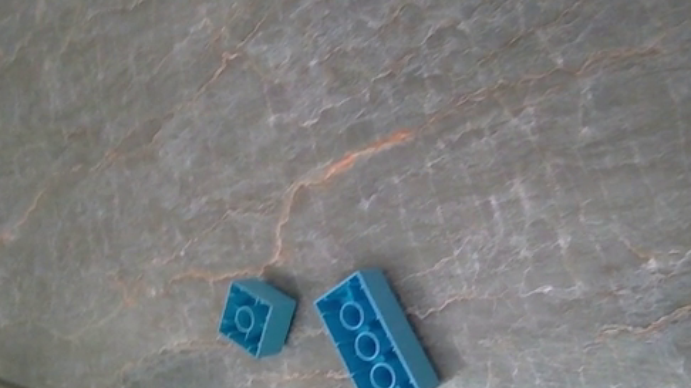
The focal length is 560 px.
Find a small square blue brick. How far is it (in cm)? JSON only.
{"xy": [258, 317], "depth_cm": 29.3}
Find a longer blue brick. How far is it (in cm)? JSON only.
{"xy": [377, 341], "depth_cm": 25.4}
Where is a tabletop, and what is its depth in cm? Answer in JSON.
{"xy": [589, 137], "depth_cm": 22.5}
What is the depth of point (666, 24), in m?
0.209
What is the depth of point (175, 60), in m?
0.345
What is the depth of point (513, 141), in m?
0.241
